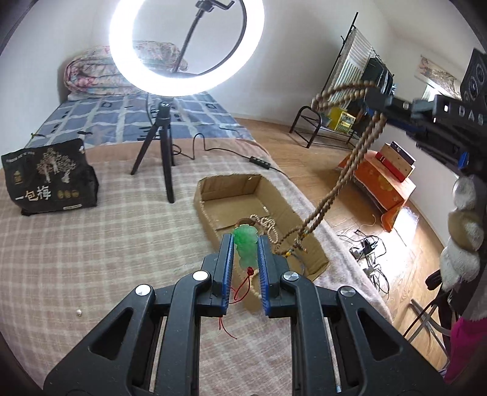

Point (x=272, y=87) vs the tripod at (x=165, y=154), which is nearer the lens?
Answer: The tripod at (x=165, y=154).
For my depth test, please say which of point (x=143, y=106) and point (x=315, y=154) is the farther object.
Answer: Point (x=315, y=154).
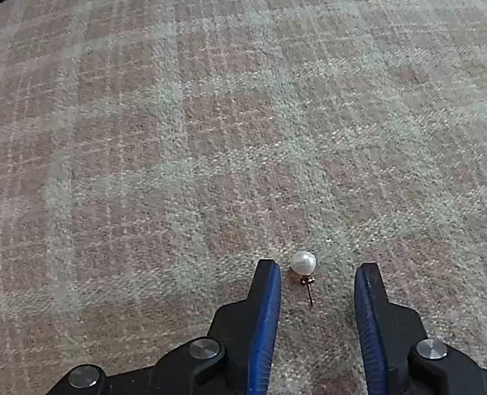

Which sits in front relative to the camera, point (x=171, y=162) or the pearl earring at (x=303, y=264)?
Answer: The pearl earring at (x=303, y=264).
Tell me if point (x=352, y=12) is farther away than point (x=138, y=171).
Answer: Yes.
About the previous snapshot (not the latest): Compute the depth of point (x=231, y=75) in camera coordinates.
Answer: About 303 mm.
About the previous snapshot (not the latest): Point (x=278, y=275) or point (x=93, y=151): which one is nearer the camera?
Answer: Point (x=278, y=275).
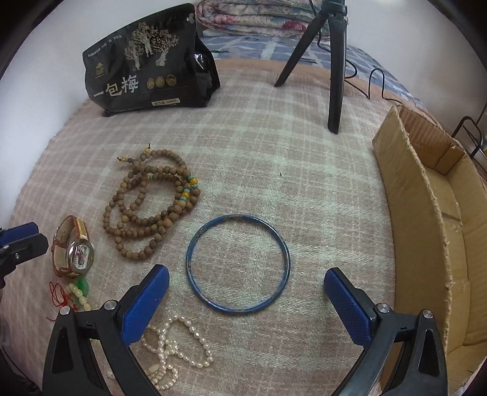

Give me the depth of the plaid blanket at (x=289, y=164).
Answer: About 162 mm.
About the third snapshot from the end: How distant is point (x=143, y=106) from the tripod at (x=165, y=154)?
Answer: About 616 mm.
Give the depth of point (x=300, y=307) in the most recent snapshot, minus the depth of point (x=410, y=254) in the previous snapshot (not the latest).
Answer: -24 mm.
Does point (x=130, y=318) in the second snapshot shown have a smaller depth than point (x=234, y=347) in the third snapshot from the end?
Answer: Yes.
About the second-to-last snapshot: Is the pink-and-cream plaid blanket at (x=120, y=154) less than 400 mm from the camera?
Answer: Yes.
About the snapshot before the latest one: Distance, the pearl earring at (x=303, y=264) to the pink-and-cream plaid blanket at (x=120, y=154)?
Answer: About 83 mm.
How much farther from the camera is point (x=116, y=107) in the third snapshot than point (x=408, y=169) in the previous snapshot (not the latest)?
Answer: 81 mm.
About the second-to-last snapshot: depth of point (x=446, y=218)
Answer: About 135 mm.
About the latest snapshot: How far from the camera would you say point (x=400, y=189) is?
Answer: About 111 mm.
